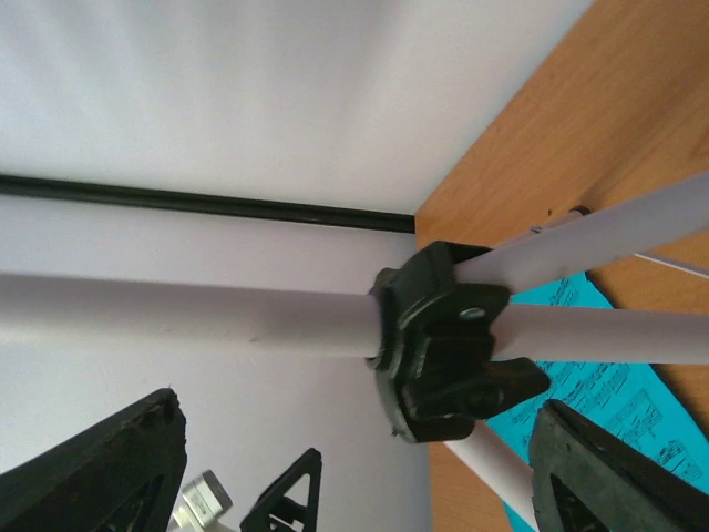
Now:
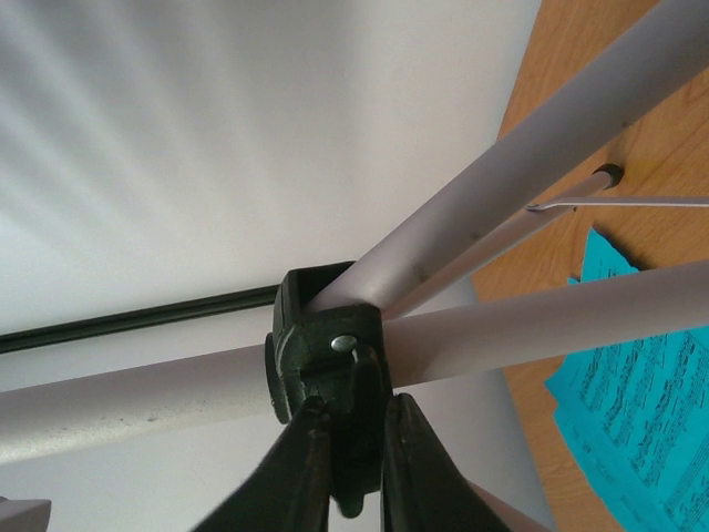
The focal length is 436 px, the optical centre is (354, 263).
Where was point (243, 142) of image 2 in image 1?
[248, 37]
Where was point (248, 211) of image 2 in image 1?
[225, 112]
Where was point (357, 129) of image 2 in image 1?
[369, 66]
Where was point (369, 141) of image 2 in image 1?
[375, 82]
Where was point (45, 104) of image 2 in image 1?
out of view
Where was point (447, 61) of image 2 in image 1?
[481, 30]
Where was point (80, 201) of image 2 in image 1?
[32, 36]
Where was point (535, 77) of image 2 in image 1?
[556, 77]
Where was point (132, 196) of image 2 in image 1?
[100, 53]
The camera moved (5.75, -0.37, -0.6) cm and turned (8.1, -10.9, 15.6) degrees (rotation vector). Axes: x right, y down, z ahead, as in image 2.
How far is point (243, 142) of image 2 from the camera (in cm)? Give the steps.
In image 1: (248, 37)
Lens distortion: small
Corrected for the turn = (248, 37) rotated by (-8.1, 10.9, -15.6) degrees = (292, 138)
Disparity in x = 292 − 243 = 49 px
Pixels from centre = 292 − 354 = -62 px
Depth = (focal length × move right − pixels from centre × move ahead) ÷ disparity = (436 × 5.75 − (-62) × (-0.6)) ÷ 49 = (2507 − 37.2) ÷ 49 = 2469.8 ÷ 49 = 50.4 cm
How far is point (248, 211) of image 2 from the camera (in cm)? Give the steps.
In image 1: (225, 112)
Lens distortion: small
Corrected for the turn = (225, 112) rotated by (-8.1, 10.9, -15.6) degrees = (288, 209)
Disparity in x = 288 − 248 = 40 px
Pixels from centre = 288 − 354 = -66 px
Depth = (focal length × move right − pixels from centre × move ahead) ÷ disparity = (436 × 5.75 − (-66) × (-0.6)) ÷ 40 = (2507 − 39.6) ÷ 40 = 2467.4 ÷ 40 = 61.7 cm
